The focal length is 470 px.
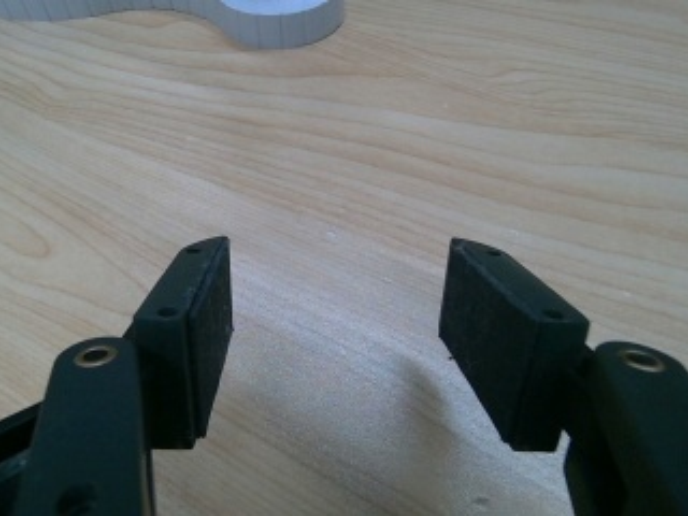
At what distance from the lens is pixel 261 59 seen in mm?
197

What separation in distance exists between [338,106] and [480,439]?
0.413ft

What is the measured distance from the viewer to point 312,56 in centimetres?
19.8

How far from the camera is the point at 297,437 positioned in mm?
107

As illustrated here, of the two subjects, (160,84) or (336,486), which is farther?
(160,84)

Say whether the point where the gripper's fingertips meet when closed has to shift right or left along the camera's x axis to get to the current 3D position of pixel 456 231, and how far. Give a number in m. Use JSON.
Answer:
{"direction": "right", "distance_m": 0.036}

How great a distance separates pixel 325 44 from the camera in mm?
205

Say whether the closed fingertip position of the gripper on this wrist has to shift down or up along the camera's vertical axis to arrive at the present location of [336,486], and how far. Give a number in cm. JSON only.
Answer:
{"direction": "down", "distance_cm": 4.3}

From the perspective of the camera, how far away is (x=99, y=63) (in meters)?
0.19

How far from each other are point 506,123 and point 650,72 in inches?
2.83

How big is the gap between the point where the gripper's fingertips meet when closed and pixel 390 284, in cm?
2.5

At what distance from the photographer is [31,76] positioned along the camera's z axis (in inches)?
7.34

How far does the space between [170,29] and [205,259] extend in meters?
0.17

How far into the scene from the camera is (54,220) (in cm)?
14.1

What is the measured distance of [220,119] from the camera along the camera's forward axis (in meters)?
0.17

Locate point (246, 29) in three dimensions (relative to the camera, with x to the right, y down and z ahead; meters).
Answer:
(-0.042, -0.099, 0.198)

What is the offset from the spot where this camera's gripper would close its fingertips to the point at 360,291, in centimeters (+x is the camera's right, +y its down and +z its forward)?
(0.6, 0.3, 1.8)

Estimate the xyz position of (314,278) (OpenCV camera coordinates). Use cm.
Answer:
(-0.9, 0.6, 13.3)

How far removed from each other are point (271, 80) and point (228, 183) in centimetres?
6.0

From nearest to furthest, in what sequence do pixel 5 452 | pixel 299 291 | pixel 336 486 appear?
pixel 5 452, pixel 336 486, pixel 299 291

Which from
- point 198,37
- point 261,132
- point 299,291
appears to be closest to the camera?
point 299,291

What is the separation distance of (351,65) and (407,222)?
0.09 metres

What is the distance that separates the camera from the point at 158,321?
6.6 centimetres

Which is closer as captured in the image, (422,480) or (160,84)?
(422,480)

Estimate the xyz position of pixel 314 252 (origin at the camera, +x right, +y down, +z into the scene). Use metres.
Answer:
(-0.009, -0.002, 0.138)

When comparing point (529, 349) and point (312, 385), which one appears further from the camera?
point (312, 385)

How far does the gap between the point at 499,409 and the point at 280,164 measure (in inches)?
4.25
